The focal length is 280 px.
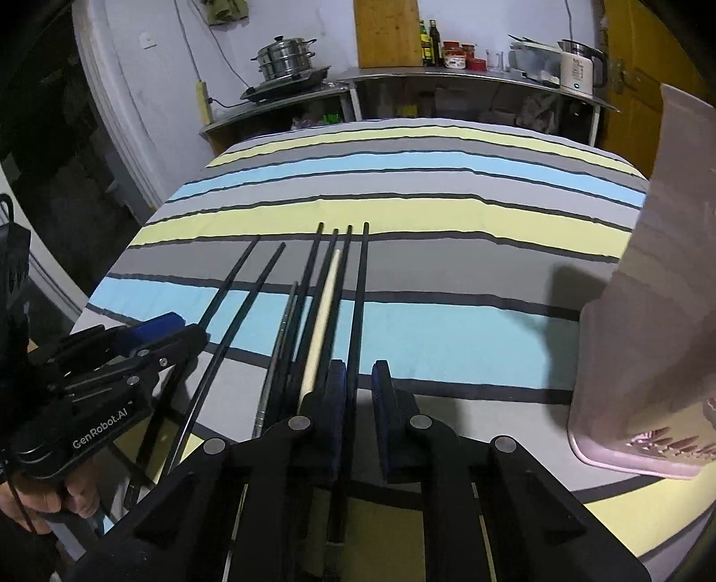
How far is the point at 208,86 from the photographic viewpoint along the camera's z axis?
0.905 meters

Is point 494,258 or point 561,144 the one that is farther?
point 561,144

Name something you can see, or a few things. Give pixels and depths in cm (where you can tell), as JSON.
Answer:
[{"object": "pink utensil holder", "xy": [649, 323]}, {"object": "pale chopstick", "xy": [325, 305], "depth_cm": 16.0}]

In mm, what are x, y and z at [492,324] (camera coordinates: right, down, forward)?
(72, 13, 132)

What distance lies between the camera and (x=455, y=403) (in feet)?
0.368

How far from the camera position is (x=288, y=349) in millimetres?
147

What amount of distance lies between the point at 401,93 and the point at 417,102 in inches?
3.58

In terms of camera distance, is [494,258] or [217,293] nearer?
[494,258]

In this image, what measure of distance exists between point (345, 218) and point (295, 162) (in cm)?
16.2

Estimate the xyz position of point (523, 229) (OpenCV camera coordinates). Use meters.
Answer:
(0.123, -0.051, 0.170)

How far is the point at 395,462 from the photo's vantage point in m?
0.067

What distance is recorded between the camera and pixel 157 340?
0.128 meters

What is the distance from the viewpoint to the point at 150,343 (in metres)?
0.126

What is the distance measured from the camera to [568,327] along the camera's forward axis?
0.120 meters

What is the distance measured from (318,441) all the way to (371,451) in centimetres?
4.6

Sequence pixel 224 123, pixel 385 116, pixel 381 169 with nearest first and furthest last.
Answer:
pixel 381 169
pixel 224 123
pixel 385 116

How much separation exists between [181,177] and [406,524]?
1.378m

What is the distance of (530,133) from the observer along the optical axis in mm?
294
